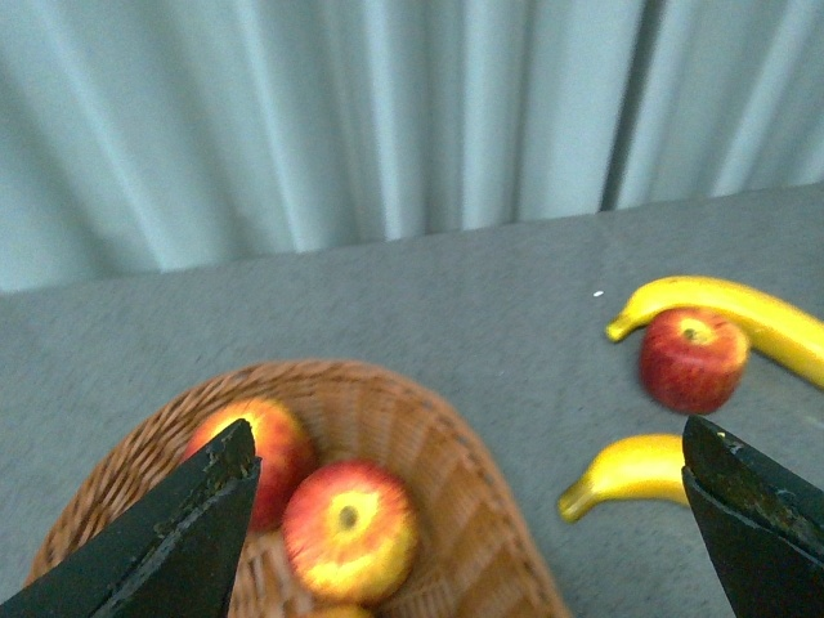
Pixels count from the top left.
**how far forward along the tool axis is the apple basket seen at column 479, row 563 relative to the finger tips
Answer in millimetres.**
89 millimeters

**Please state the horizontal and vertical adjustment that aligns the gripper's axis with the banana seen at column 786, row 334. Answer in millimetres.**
277 millimeters to the right, 136 millimeters down

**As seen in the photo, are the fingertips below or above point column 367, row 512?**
above

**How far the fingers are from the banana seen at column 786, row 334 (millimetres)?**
398 millimeters

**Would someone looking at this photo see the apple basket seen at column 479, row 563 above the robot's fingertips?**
no

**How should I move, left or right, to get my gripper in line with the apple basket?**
right

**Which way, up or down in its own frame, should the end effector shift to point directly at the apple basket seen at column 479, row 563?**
down

